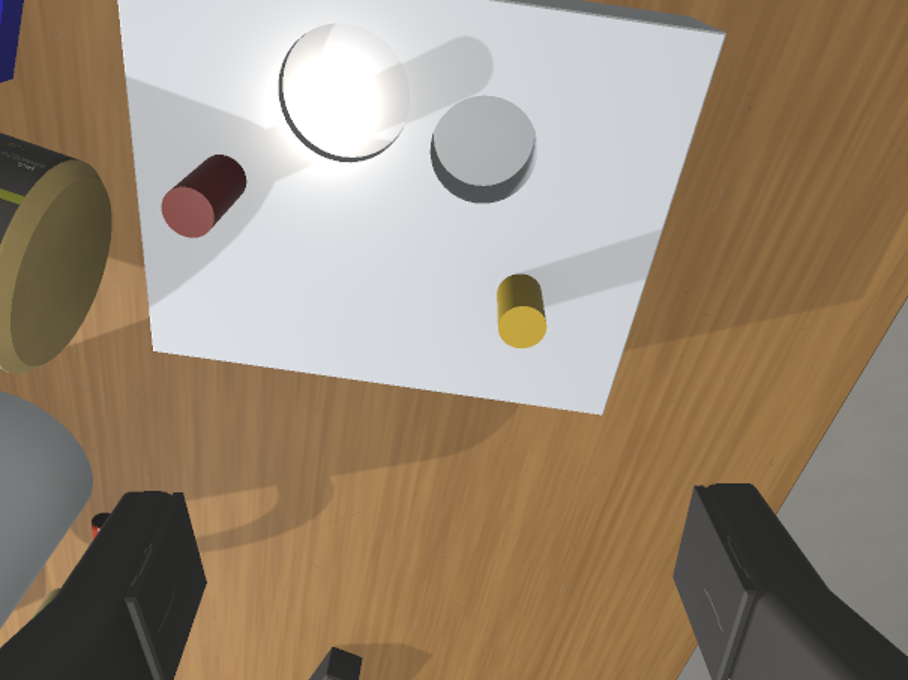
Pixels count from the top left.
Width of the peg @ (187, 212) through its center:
0.6 inches
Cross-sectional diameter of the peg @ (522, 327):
0.6 inches
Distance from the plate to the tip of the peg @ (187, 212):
1.2 inches
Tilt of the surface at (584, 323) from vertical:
90°
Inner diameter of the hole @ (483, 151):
1.2 inches
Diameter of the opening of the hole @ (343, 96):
1.5 inches
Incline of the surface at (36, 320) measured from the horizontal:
90°
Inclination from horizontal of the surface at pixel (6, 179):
68°
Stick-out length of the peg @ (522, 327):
0.9 inches
